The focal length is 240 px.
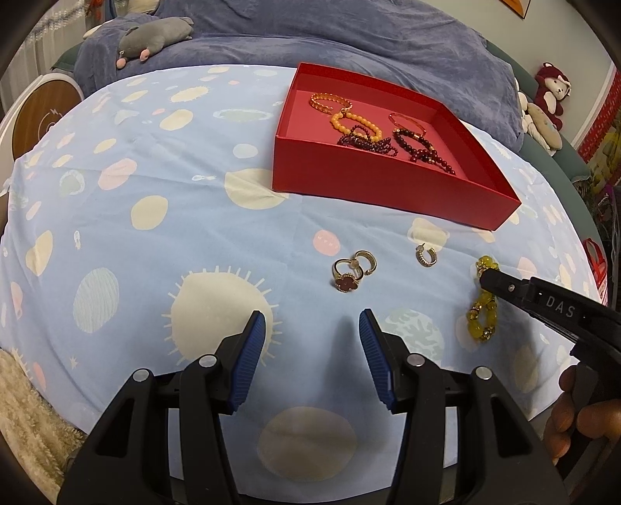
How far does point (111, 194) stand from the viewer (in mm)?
153

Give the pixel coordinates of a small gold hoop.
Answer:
(369, 257)

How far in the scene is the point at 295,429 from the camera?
9.8 cm

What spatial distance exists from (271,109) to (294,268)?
0.22 metres

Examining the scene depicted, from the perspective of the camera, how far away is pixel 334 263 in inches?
6.09

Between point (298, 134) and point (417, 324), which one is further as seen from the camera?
point (298, 134)

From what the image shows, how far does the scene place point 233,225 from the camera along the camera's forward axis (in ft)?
0.51

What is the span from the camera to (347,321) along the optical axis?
0.444 feet

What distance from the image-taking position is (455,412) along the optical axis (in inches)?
4.26

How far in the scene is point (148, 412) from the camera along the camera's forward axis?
4.9 cm

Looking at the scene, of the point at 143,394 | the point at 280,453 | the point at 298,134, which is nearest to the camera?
the point at 143,394

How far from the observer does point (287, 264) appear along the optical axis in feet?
0.49

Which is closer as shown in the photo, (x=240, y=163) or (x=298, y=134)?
(x=240, y=163)

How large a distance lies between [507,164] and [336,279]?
1.586 feet

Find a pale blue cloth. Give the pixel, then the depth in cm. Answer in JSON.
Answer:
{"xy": [162, 249], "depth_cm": 13.8}

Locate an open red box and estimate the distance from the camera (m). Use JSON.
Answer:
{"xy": [392, 195], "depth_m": 0.176}

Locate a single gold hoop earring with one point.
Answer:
(425,257)

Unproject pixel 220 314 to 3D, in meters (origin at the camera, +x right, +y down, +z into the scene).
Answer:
(-0.051, 0.035, 0.124)

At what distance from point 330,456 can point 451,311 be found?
12.7 centimetres

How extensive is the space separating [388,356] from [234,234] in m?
0.12

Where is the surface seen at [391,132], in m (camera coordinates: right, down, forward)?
(0.106, -0.158, 0.274)
